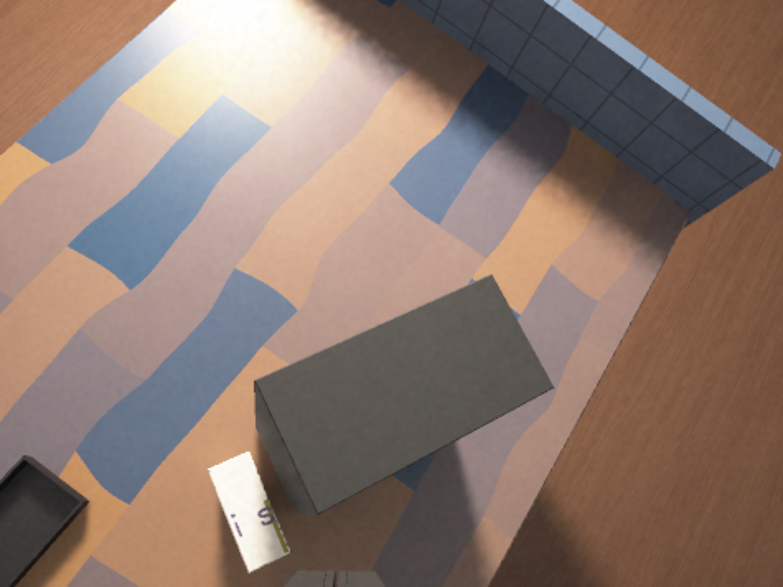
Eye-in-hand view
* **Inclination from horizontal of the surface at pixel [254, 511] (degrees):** 0
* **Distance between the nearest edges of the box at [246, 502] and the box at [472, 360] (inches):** 0.6
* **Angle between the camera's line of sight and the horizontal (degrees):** 68
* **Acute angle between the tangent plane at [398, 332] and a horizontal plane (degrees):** 0
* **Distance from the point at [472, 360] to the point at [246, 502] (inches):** 6.5
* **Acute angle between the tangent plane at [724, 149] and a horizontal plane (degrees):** 90
